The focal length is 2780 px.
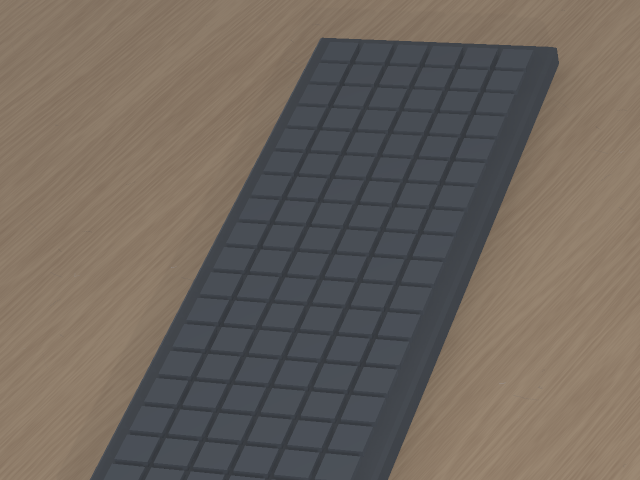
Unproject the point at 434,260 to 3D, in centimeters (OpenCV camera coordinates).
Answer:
(5.4, 1.0, 130.7)

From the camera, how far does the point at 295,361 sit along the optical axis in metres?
1.264

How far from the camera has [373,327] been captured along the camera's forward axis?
1.273 metres

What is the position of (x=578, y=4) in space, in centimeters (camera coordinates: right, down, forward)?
(13.8, -12.6, 148.0)

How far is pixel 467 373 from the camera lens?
1.263m

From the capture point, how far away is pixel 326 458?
1.210 m

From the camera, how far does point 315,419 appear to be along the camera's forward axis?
4.046 ft

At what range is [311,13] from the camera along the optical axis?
1.518 meters

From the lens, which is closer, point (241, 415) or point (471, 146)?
point (241, 415)

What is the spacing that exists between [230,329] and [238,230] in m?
0.074

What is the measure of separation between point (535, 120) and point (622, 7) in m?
0.107

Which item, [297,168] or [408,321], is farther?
[297,168]

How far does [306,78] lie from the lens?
1.445 m

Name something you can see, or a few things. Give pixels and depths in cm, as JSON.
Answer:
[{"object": "keyboard", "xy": [337, 267], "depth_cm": 131.2}]

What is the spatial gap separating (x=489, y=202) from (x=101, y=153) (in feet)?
0.743

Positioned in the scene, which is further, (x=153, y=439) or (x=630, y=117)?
(x=630, y=117)

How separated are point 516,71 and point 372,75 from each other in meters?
0.075

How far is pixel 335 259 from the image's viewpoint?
1317mm
